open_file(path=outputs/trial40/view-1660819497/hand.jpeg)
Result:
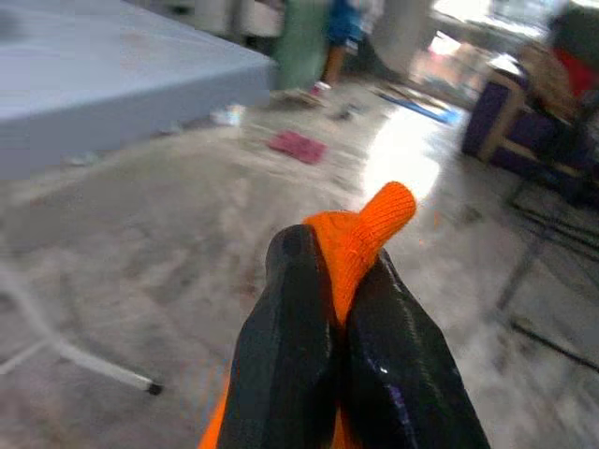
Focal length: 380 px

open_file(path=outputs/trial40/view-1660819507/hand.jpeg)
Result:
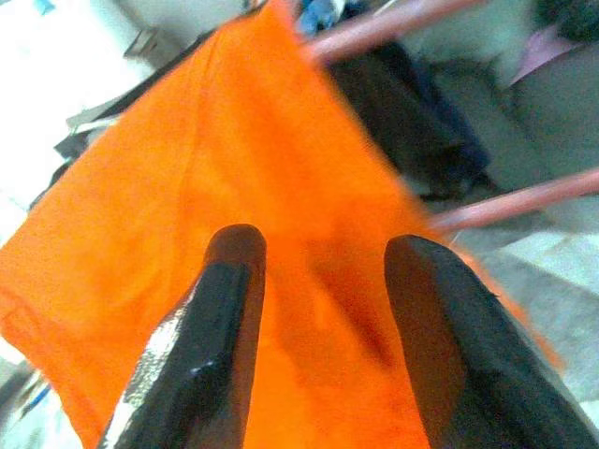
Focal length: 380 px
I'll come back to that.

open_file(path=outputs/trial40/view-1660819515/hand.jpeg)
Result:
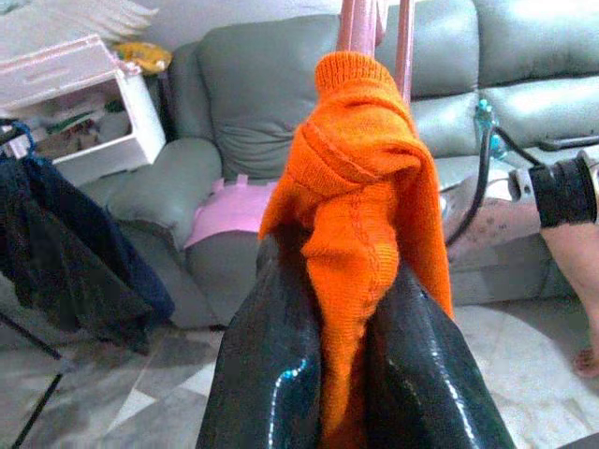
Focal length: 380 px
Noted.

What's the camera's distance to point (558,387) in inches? 40.6 inches.
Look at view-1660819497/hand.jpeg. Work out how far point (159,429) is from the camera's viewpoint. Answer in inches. 31.0 inches from the camera.
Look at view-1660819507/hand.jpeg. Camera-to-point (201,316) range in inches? Estimated at 2.5 inches.
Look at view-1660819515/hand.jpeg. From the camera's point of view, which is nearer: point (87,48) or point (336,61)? Point (336,61) is closest.
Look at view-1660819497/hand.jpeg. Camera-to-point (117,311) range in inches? Around 36.9 inches.
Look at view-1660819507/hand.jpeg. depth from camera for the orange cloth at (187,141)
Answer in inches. It's 5.6 inches away.
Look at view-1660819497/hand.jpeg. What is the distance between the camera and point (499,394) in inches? About 38.4 inches from the camera.
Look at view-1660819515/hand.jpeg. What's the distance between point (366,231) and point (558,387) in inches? About 50.1 inches, straight-line.
